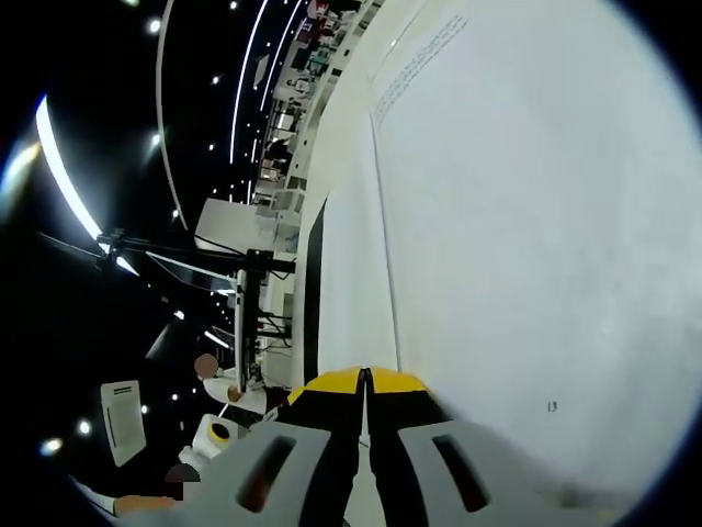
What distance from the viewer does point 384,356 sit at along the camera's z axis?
0.395ft

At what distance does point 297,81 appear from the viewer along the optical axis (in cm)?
405.3

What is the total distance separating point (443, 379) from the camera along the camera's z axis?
77 mm

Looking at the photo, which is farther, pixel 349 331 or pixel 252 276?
pixel 252 276

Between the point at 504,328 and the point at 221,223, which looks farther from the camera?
the point at 221,223

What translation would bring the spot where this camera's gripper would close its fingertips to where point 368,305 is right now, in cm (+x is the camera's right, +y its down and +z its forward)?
(0.1, -3.7, 2.7)

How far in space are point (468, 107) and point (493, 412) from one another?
0.123m

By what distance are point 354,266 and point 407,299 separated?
8.5 cm

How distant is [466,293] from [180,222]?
464.5cm

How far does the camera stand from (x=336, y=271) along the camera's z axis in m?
0.241

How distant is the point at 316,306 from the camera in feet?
1.022

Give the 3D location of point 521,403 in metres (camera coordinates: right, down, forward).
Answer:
(0.045, 0.038, 0.044)

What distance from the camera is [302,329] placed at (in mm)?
390

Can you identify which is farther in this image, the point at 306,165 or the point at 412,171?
the point at 306,165

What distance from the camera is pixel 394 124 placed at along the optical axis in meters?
0.149

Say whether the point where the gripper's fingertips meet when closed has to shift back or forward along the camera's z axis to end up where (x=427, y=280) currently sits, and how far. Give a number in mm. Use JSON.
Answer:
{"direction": "back", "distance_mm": 28}

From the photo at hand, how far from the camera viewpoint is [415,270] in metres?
0.107

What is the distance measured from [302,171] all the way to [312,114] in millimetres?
733

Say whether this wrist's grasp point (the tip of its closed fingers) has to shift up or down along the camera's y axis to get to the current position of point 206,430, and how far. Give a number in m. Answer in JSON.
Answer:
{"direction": "down", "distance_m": 0.111}

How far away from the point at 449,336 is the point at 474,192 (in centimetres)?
5.5

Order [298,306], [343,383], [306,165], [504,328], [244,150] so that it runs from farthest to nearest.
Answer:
[244,150] > [306,165] > [298,306] > [343,383] > [504,328]

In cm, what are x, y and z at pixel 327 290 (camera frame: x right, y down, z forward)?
(-3.8, 2.5, 26.6)

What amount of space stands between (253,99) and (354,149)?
6.256 metres

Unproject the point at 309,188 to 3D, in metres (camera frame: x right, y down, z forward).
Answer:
(-0.142, -0.225, 0.613)

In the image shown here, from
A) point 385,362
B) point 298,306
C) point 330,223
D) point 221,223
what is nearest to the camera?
point 385,362

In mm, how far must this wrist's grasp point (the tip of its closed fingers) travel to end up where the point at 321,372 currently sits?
137

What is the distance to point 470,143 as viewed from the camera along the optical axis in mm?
80
